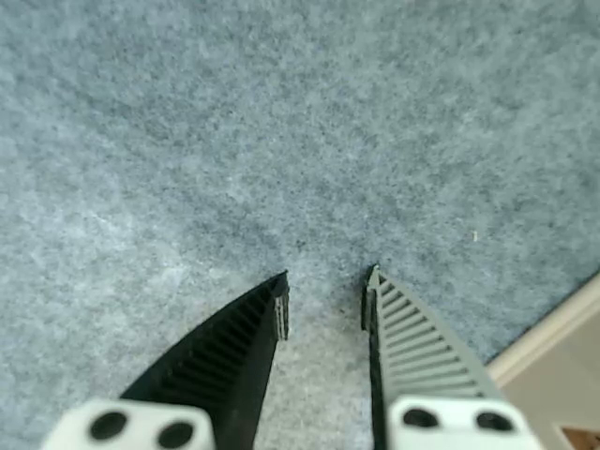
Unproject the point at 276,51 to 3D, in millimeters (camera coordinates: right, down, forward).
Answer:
(-6, -41, 100)

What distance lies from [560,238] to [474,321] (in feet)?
0.106

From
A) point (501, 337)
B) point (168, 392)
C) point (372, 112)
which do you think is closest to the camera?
point (168, 392)

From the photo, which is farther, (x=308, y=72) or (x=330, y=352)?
(x=330, y=352)

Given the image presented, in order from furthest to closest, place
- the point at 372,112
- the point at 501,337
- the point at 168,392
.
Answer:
the point at 501,337 > the point at 372,112 > the point at 168,392

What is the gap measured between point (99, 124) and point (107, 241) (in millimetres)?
32

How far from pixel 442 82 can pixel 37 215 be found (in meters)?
0.110

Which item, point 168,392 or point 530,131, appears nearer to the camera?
point 168,392

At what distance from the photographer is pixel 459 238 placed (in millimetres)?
115

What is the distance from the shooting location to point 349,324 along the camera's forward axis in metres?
0.125

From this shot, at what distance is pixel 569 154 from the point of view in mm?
107

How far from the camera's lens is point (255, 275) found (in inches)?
4.71

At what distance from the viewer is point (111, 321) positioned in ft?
0.413

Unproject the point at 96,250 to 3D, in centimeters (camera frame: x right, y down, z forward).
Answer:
(-5.7, 0.7, 11.8)

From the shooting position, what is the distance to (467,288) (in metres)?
0.120

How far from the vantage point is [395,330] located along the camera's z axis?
0.097 metres

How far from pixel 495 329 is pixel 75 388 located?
131mm

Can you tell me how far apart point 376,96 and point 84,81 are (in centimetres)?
7.1

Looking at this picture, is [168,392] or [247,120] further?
[247,120]

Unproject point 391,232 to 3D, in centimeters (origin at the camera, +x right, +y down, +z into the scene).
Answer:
(2.5, 0.2, 11.4)

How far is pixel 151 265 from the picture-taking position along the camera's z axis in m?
0.119

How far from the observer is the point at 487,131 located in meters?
0.105

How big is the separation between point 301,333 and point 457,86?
0.259 ft
